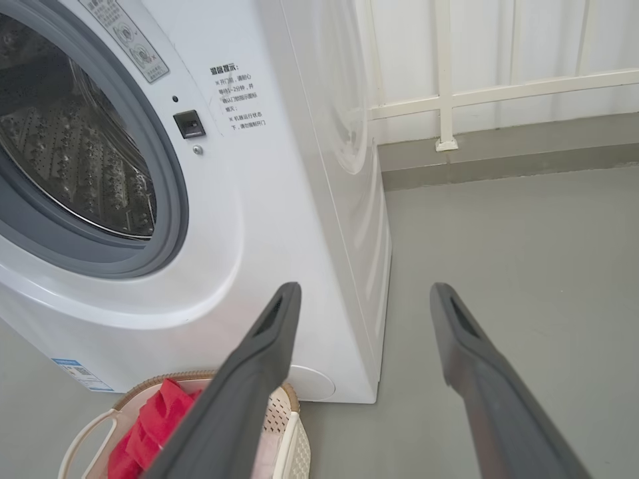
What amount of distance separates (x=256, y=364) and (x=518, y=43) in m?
1.20

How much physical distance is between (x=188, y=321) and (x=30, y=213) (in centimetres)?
26.5

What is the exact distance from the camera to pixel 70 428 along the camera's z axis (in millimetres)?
671

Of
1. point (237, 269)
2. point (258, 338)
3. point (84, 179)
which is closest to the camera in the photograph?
point (258, 338)

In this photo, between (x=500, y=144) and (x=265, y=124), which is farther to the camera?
(x=500, y=144)

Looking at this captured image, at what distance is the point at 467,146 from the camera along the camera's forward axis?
104.2cm

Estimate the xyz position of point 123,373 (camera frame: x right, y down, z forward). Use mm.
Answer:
(-346, 238, 606)

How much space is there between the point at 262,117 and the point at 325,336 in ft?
0.91

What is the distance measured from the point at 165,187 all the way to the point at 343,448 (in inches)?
17.23

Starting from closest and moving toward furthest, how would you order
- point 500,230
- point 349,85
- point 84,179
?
point 349,85, point 84,179, point 500,230

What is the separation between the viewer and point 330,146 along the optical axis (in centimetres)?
35.5

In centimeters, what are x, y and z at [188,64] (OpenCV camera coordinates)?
(-9.8, -13.1, 25.2)

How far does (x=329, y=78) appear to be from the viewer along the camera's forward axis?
36.0cm

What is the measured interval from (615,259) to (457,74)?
719 millimetres

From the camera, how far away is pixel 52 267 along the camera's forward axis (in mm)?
486

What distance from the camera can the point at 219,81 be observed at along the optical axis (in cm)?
25.4

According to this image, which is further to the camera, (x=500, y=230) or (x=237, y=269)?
(x=500, y=230)

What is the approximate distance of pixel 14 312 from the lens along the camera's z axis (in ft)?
1.81

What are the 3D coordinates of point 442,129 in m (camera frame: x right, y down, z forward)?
(0.404, -0.361, 1.026)

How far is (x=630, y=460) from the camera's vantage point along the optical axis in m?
0.36

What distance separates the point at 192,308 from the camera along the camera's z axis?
0.46 m

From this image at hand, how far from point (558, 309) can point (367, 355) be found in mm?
387

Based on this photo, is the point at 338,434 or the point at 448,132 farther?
the point at 448,132
